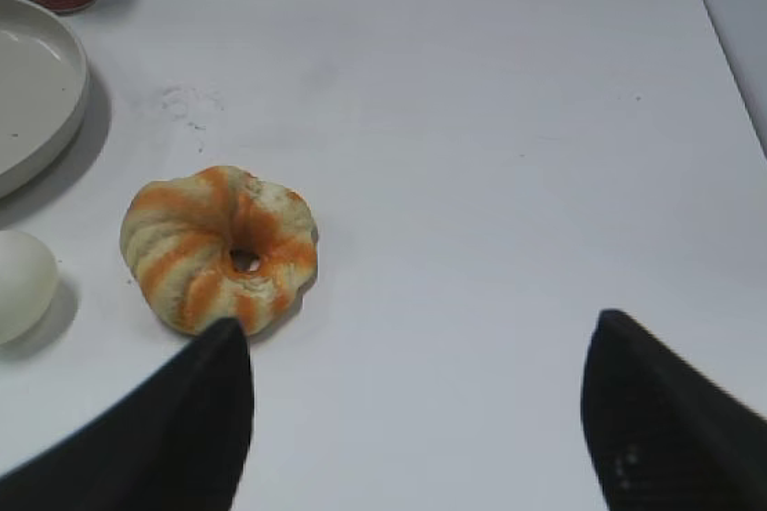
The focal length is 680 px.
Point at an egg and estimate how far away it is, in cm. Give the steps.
Location: (15, 287)
Opposite edges: (21, 232), (21, 333)
Size in pixels = 333 - 232 = 101 px
Physical size ≈ 5.3 cm
Depth = focal length × physical size / size in pixels = 680 × 5.3 / 101 = 35.7 cm
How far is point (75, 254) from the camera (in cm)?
39.9
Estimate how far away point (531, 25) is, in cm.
57.6
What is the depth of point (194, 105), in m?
0.480
